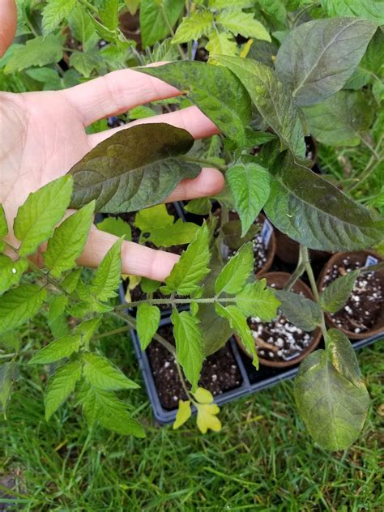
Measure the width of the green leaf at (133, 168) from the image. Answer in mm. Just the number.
45

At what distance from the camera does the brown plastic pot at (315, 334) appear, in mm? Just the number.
632

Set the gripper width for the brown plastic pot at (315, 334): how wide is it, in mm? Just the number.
80

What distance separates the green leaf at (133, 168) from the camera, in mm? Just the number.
449

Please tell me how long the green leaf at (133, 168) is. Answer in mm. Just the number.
75

